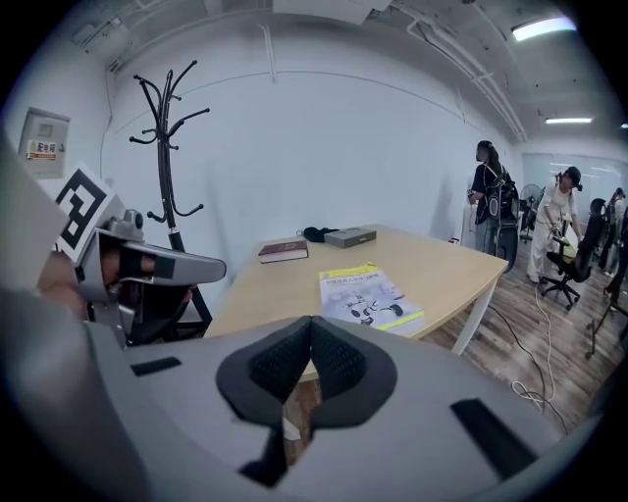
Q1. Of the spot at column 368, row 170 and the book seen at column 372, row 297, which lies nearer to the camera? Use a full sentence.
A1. Of the two, the spot at column 368, row 170 and the book seen at column 372, row 297, the one nearest the camera is the book seen at column 372, row 297.

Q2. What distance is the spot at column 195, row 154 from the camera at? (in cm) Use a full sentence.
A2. Along the camera's viewing axis, the spot at column 195, row 154 is 82 cm out.

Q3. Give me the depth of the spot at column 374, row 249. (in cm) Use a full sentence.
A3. Seen from the camera, the spot at column 374, row 249 lies at a depth of 64 cm.

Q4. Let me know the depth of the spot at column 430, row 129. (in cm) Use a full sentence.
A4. The spot at column 430, row 129 is at a depth of 112 cm.

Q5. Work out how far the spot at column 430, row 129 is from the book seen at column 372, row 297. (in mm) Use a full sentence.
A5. A string stretched from the spot at column 430, row 129 to the book seen at column 372, row 297 would measure 1984 mm.

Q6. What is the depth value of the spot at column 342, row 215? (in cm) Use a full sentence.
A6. The spot at column 342, row 215 has a depth from the camera of 117 cm.

